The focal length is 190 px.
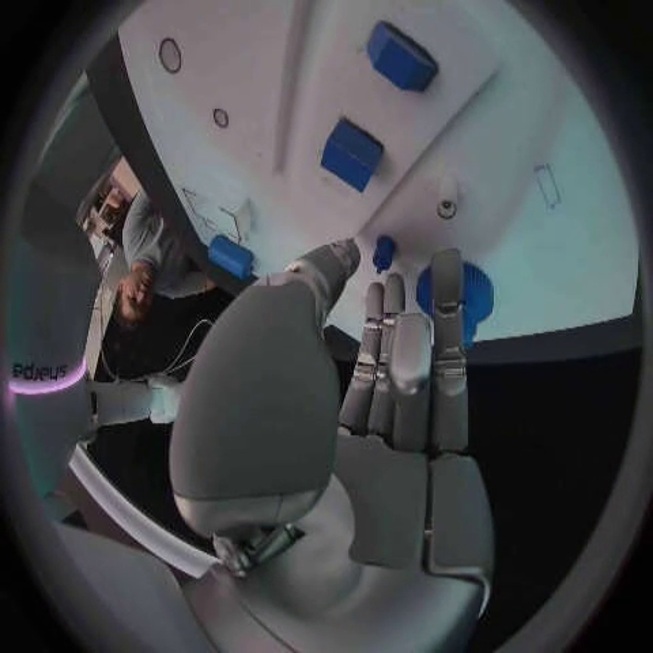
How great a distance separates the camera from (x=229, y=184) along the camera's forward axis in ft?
0.41

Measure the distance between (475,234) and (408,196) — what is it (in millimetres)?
43

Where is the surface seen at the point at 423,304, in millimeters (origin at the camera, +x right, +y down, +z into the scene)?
(75, -15, 136)

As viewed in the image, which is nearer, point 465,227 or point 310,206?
point 465,227

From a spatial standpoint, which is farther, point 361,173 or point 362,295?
point 362,295

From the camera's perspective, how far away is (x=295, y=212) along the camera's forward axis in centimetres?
13.2

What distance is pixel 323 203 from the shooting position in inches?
4.43

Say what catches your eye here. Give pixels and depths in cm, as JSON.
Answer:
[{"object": "small blue peg", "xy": [385, 249], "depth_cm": 11.5}, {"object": "round blue disc", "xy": [468, 295], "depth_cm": 10.4}]

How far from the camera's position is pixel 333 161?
63 millimetres

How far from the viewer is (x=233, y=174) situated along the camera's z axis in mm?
115

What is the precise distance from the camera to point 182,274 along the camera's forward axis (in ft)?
2.88

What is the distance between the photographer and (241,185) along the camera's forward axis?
12.4 cm

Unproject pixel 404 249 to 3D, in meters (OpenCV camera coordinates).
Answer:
(0.053, -0.044, 0.120)

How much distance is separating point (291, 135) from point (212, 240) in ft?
0.63

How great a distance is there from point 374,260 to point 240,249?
0.19 metres

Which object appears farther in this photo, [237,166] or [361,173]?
[237,166]

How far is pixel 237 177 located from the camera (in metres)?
0.12
